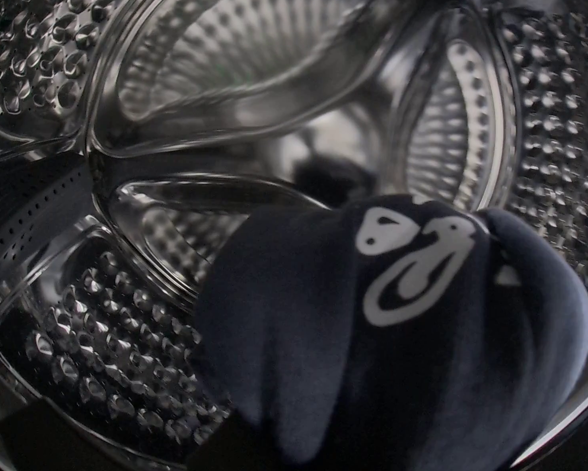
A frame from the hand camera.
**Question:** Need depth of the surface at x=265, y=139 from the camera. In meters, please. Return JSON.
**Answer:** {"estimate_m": 0.162}

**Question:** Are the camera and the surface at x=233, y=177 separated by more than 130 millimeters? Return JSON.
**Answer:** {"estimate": true}

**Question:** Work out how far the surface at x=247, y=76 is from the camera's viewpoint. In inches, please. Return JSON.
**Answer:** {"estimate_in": 5.5}

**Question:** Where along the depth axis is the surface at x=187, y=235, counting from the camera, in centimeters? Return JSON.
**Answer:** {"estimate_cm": 21.9}

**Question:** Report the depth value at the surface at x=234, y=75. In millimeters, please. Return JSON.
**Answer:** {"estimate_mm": 140}

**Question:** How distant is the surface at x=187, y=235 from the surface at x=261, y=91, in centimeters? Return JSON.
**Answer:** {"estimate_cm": 16.2}

